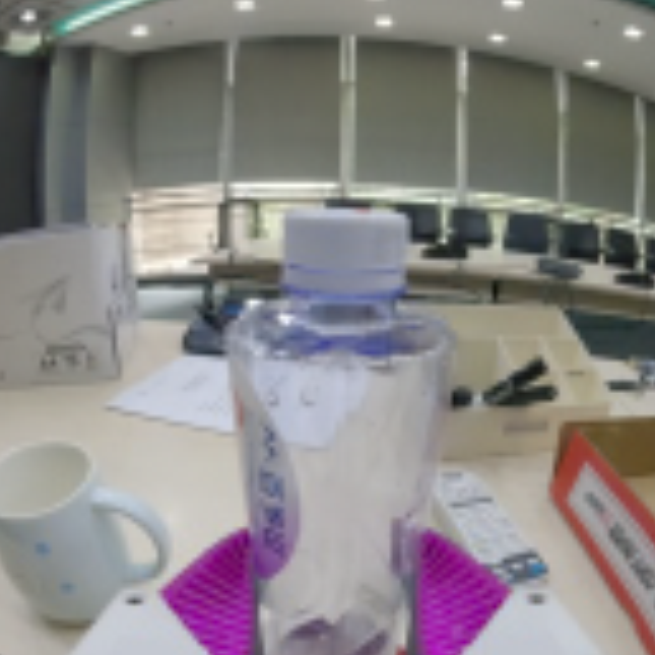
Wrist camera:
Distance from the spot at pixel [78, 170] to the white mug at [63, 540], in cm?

498.1 cm

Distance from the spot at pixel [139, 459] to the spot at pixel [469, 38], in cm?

523.8 cm

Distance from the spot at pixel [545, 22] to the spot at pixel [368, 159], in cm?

264.0 cm

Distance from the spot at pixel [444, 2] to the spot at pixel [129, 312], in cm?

411.7 cm

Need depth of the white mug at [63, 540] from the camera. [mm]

184 mm

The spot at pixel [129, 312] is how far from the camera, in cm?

70.4 cm

